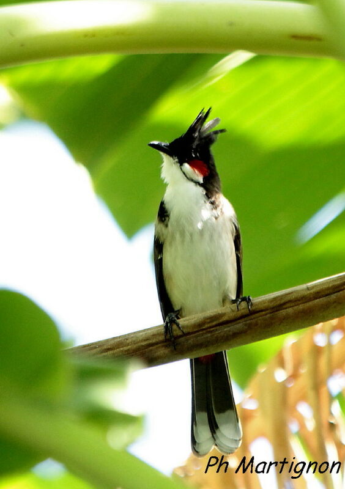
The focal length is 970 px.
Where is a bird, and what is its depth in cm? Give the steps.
Location: (200, 271)
Endpoints: (197, 115), (222, 452)
Apparent size = sqrt((222 - 197)^2 + (452 - 115)^2) = 338 px
Real size ≈ 19.0 cm
Depth = focal length * real size / apparent size = 970 * 19.0 / 338 = 54.5 cm
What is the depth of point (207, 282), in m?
0.548
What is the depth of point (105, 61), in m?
0.394
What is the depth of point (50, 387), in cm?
25.4
